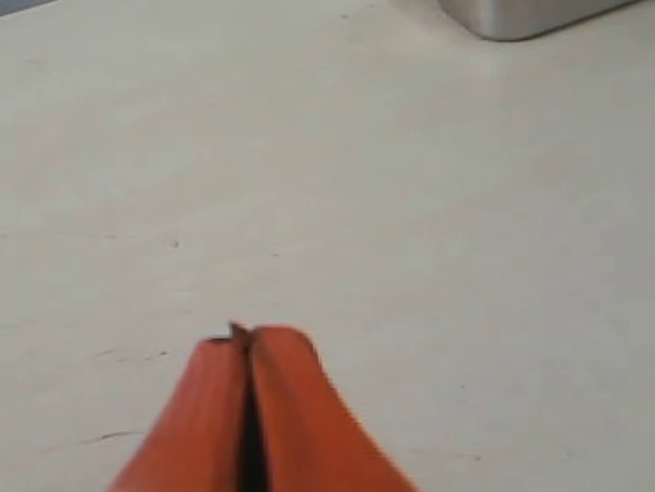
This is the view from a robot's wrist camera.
The depth offset of point 321,229 relative to point 343,363 is 0.06 m.
By my estimate, point 355,136 is 0.46 m from the camera.
Seen from the camera, point 262,315 lies at a depth of 0.37 m.
For point 527,366 versus point 476,59, closer to the camera is point 527,366.
The distance from the camera to point 515,443 is 0.32 m.
Taking depth into account, point 515,443 and point 355,136 are 0.19 m apart.
The direct distance between point 476,59 and point 527,366 works out to 0.21 m.
